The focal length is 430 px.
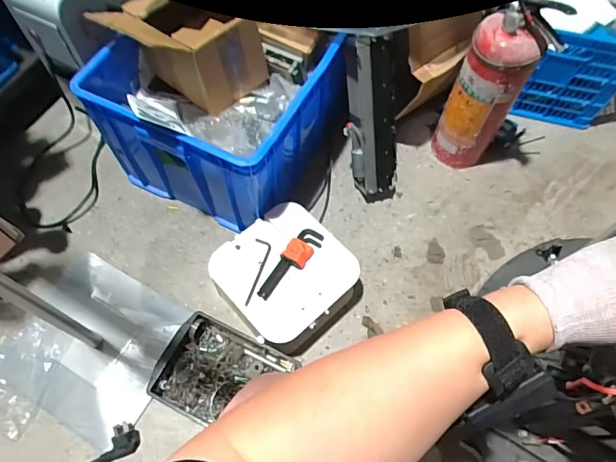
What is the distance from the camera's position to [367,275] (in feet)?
3.19

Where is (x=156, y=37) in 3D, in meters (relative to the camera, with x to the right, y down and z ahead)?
(-0.259, -0.331, 0.732)

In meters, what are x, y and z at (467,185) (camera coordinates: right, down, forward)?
(0.407, -0.115, 1.093)

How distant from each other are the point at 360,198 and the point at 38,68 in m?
0.91

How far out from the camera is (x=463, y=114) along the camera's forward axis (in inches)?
38.18

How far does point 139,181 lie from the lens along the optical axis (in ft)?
3.46

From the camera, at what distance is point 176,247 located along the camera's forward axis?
101.5 centimetres

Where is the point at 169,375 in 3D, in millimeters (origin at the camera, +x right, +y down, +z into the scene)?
(-269, 279, 832)

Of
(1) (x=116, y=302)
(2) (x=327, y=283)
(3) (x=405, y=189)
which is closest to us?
(2) (x=327, y=283)

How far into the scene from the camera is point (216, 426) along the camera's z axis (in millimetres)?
276

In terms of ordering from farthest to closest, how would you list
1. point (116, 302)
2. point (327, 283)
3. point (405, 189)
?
point (405, 189) → point (116, 302) → point (327, 283)

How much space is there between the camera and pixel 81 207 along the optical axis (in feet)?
3.43

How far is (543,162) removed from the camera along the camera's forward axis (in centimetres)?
110.6

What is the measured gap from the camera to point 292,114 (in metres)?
0.82

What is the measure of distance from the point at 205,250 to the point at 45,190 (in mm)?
430

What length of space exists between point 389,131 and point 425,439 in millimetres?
773

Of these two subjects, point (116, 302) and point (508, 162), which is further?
point (508, 162)

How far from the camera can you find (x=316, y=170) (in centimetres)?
108.7

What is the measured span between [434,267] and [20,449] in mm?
920

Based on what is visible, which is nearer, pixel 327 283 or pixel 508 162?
pixel 327 283

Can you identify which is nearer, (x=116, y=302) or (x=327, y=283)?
(x=327, y=283)

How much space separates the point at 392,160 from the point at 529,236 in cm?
38.5

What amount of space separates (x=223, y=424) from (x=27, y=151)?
1126mm
